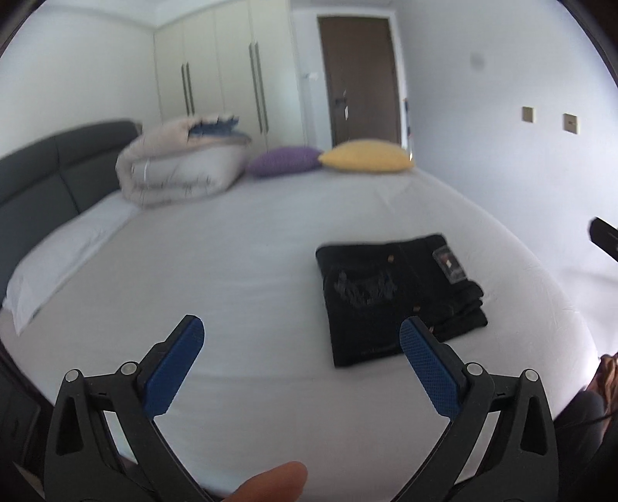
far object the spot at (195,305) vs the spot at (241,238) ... spot at (241,238)
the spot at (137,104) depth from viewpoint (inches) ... 56
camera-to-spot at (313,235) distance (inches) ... 23
